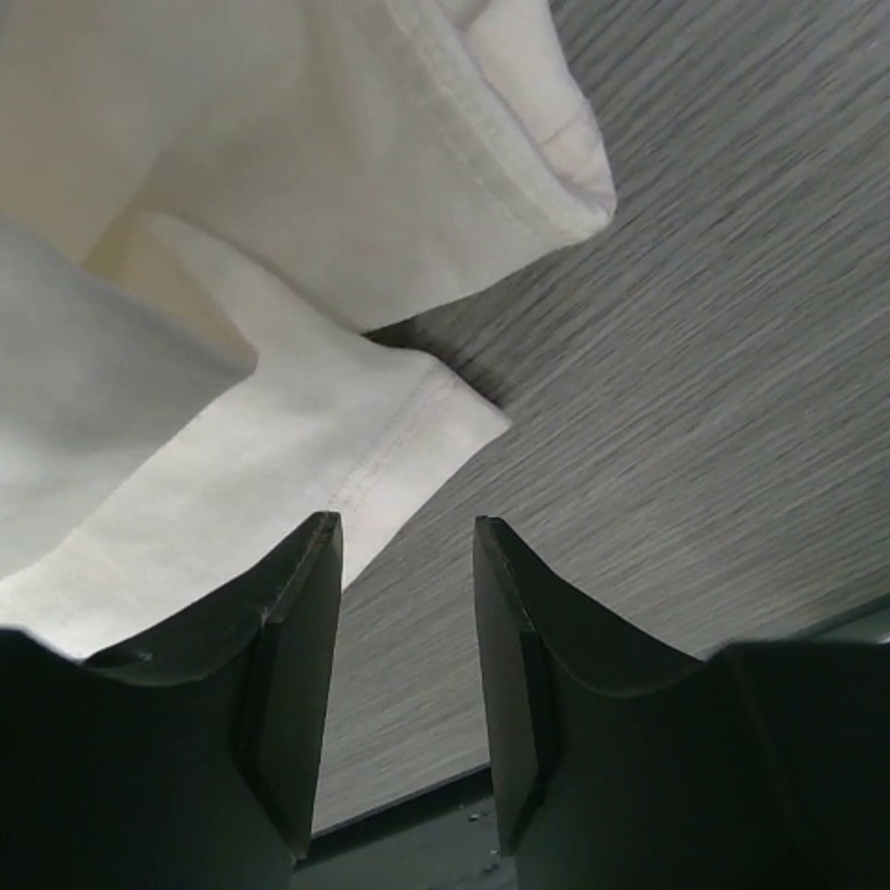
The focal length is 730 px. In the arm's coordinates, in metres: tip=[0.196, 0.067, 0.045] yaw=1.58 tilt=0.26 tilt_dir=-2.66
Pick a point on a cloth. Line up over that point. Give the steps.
Cloth: pixel (115, 204)
Going straight down, the gripper lands at: (423, 436)
Offset right in the image ≈ -0.057 m
Offset up in the image ≈ 0.058 m
Image right, in the arm's axes = (cos(yaw), sin(yaw)) = (cos(1.58), sin(1.58)) = (-0.009, 1.000)
Image up, in the arm's axes = (-sin(yaw), cos(yaw)) = (-1.000, -0.009)
Move = offset right × image right + offset up × image up = -0.057 × (-0.009, 1.000) + 0.058 × (-1.000, -0.009) = (-0.057, -0.058) m
New position = tip + move = (0.196, 0.067) + (-0.057, -0.058) = (0.139, 0.009) m
Length of the move = √((-0.057)² + (-0.058)²) = 0.081 m
Lined up to begin with (within 0.02 m)? 0.081 ≥ 0.02, so no
